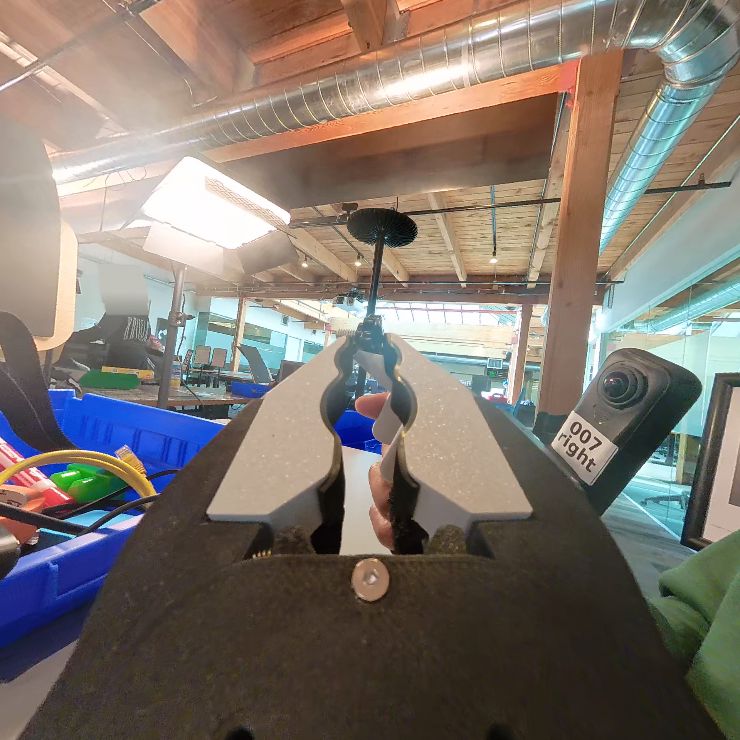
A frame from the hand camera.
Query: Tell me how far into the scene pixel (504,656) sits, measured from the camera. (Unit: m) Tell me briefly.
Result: Pixel (504,656) has a depth from the camera of 0.04 metres.
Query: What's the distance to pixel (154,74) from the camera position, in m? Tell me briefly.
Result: Pixel (154,74) sits 2.71 metres from the camera.
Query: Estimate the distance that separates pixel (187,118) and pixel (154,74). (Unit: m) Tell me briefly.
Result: Pixel (187,118) and pixel (154,74) are 0.99 metres apart.
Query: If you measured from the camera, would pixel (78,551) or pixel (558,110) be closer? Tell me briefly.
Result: In the comparison between pixel (78,551) and pixel (558,110), the closer to the camera is pixel (78,551).
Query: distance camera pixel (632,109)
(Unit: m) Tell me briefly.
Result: The camera sees pixel (632,109) at a depth of 2.38 metres.
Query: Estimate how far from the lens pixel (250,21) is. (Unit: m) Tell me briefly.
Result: In camera coordinates, pixel (250,21) has a depth of 2.20 metres.
